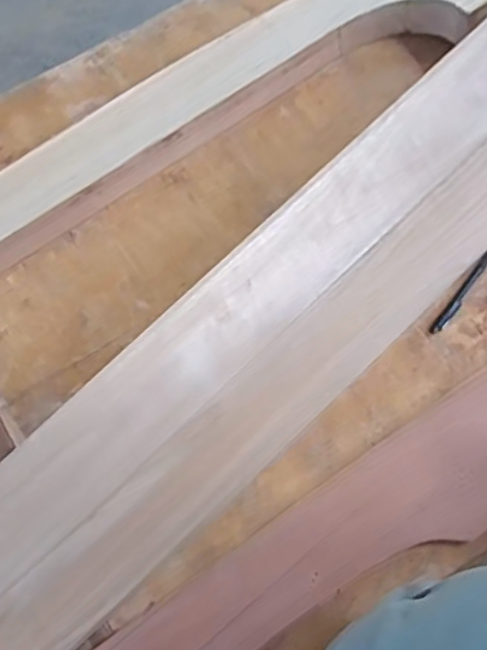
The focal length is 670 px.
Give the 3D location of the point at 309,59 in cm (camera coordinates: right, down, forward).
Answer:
(7.8, -30.5, 84.8)

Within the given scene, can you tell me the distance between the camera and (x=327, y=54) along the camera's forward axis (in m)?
0.860

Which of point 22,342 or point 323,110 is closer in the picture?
point 22,342

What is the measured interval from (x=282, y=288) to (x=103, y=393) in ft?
0.696

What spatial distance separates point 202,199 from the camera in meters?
0.816

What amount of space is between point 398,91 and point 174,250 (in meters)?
0.331

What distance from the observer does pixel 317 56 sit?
85.0cm

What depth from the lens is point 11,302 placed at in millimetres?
783

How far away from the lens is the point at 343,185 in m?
0.737

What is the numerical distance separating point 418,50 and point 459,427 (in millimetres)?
478

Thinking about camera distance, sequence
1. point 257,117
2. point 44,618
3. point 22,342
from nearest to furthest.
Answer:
point 44,618, point 22,342, point 257,117

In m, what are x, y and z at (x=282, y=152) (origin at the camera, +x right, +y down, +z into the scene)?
(0.047, -0.199, 0.836)

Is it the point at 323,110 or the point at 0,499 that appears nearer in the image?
the point at 0,499

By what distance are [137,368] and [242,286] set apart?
0.447 feet

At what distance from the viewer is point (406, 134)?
754 mm

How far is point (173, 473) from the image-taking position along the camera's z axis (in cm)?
66.7

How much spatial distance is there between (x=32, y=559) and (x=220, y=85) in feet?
1.848

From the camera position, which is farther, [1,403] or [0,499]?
[1,403]

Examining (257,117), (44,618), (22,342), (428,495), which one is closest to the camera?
(44,618)

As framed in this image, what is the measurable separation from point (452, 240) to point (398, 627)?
19.12 inches

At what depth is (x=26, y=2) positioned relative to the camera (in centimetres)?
190.6

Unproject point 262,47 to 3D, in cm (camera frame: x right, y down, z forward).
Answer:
(2.3, -31.4, 83.9)

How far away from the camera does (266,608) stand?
64.4 centimetres
